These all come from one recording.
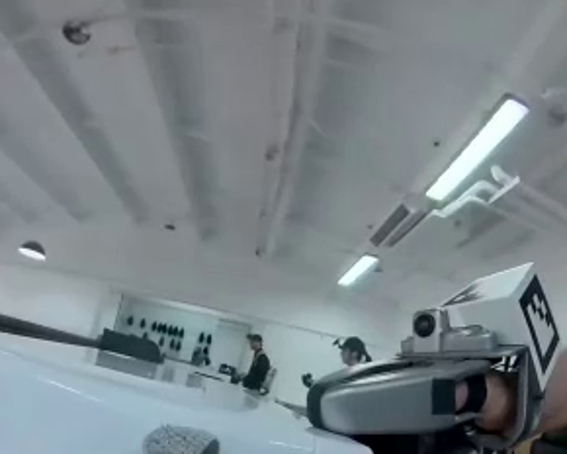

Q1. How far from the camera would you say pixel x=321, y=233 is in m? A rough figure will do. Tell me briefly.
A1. I'd estimate 5.3 meters.

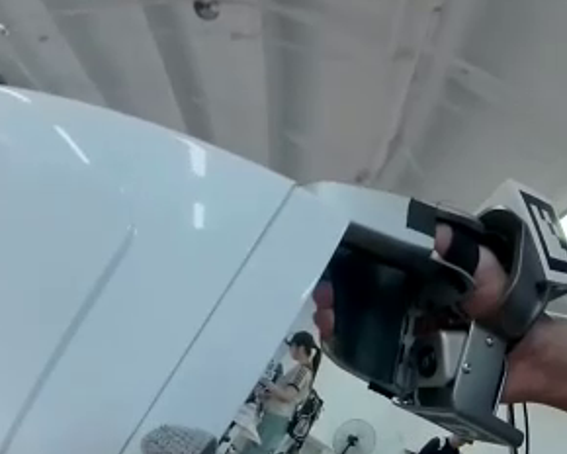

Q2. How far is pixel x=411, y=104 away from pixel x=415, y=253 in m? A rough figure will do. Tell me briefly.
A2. The distance is about 2.9 meters.

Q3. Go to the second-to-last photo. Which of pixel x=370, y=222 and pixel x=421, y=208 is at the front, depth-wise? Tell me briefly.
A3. Going with pixel x=421, y=208.

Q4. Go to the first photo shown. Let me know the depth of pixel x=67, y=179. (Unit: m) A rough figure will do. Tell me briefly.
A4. About 4.7 meters.

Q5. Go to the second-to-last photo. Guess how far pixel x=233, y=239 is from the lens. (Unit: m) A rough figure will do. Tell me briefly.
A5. About 6.3 meters from the camera.

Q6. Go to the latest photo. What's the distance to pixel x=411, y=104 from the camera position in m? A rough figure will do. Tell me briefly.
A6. It's 2.7 meters away.

